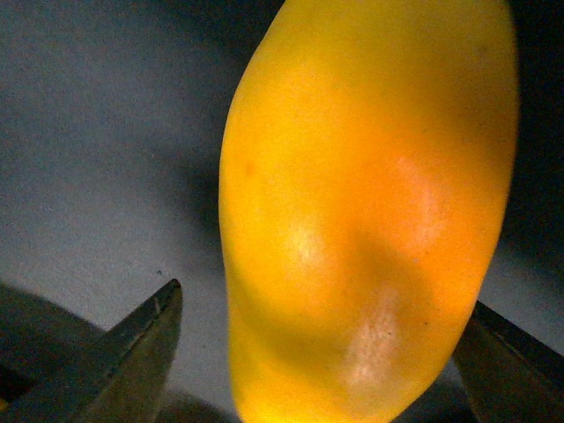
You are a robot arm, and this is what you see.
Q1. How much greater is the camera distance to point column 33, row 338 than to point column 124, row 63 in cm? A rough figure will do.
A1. 2 centimetres

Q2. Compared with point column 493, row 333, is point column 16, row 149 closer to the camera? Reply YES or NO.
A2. NO

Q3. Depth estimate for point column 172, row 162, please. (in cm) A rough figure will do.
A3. 11 centimetres

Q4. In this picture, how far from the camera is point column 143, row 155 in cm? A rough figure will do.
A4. 11 centimetres

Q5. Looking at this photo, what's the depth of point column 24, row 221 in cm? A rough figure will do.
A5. 11 centimetres

